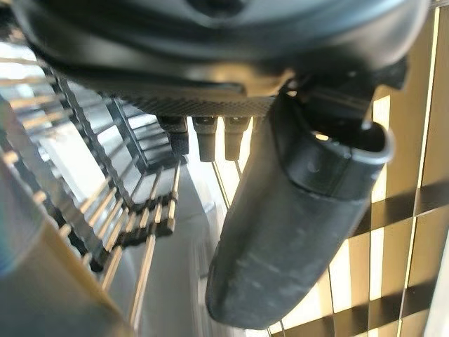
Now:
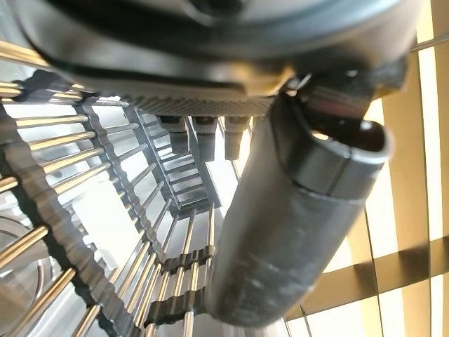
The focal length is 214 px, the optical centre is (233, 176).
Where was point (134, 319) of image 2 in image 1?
[103, 244]
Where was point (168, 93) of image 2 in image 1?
on the gripper
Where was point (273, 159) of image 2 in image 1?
on the gripper
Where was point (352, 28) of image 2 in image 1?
on the gripper
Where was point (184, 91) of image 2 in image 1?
on the gripper
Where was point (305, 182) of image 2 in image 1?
on the gripper
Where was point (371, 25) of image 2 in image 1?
on the gripper
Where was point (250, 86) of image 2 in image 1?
on the gripper
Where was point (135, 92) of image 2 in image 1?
on the gripper
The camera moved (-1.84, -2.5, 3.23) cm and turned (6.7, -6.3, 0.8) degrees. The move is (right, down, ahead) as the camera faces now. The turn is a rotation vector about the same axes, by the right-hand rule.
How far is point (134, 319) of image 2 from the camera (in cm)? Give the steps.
In image 1: (103, 244)
Lens distortion: small
Corrected for the turn = (103, 244) rotated by (-6.7, 6.3, -0.8) degrees = (130, 269)
Shift in y = 269 - 319 = -50 px
Pixels from centre = 269 - 176 = 93 px
Depth = (focal length * move down - pixels from centre * move ahead) / shift = (214 * (-2.5) - 93 * 3.23) / (-50) = (-535 - 300.39) / (-50) = -835.39 / (-50) = 16.7 cm
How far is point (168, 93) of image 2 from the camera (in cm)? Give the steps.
In image 1: it moves with the camera, so can't triangulate
Estimated depth ≈ 6.6 cm
